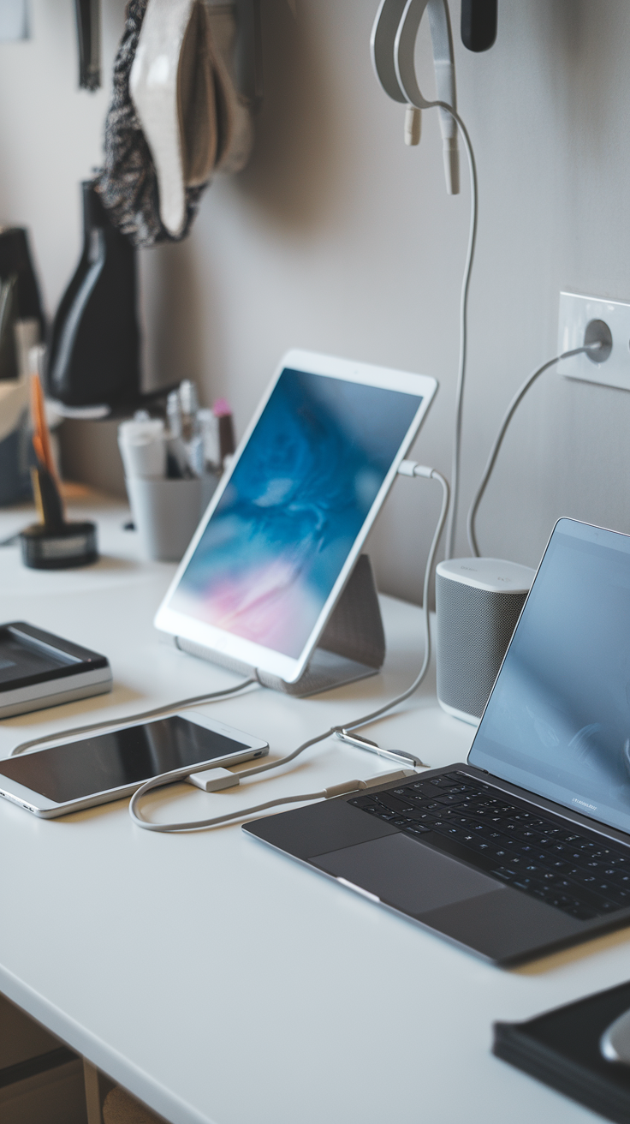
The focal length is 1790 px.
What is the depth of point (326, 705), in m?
1.26
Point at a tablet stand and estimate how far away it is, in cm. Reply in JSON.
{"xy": [335, 644], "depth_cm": 133.8}
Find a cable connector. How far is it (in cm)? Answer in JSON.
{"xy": [367, 782], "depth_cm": 112.8}
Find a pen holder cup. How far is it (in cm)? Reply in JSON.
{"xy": [168, 512], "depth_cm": 155.4}
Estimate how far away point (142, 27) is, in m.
1.49
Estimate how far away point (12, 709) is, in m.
1.25
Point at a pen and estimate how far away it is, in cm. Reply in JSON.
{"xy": [378, 750], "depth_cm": 117.4}
